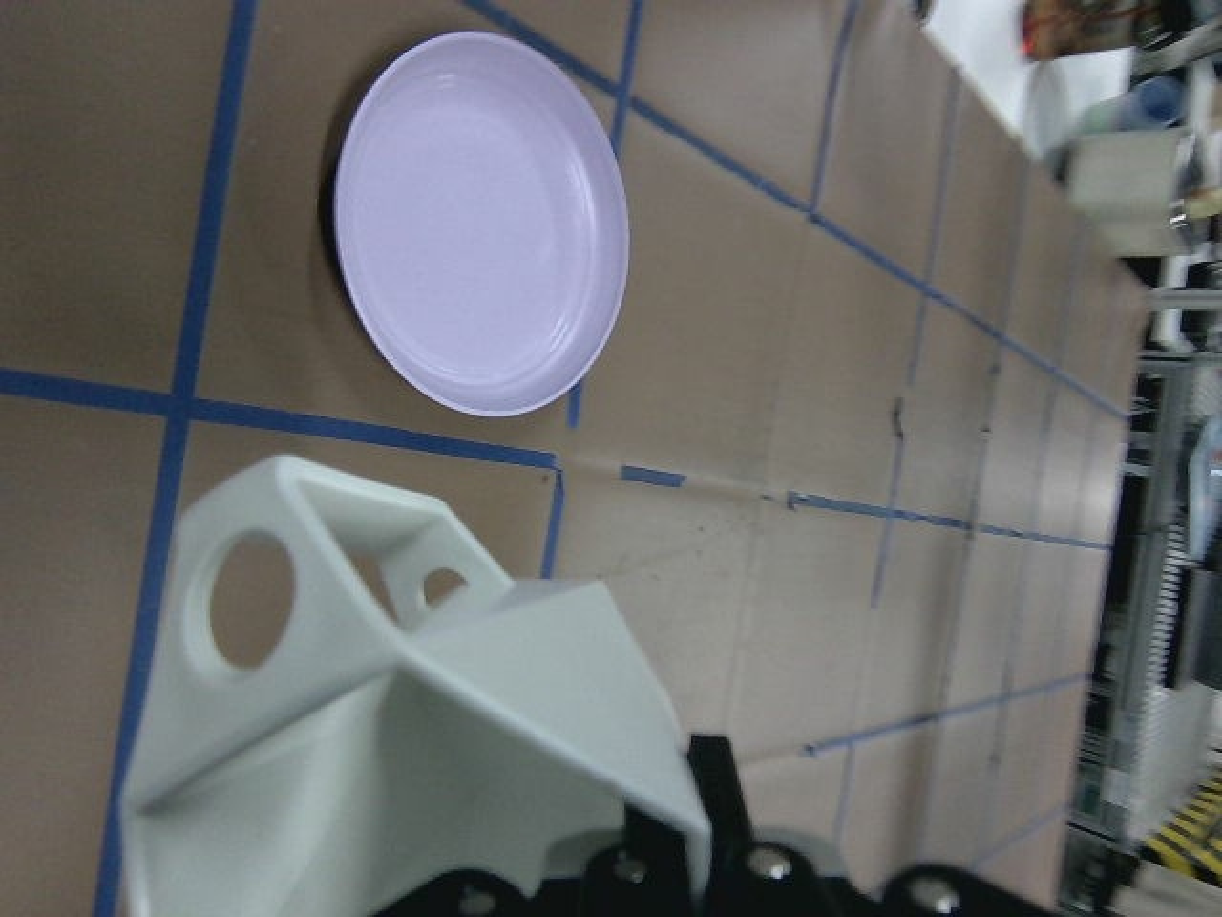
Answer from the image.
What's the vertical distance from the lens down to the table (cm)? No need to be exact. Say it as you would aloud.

Forty centimetres.

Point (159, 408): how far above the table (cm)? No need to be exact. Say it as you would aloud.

Zero centimetres.

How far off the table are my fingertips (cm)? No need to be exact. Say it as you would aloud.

Thirty-one centimetres.

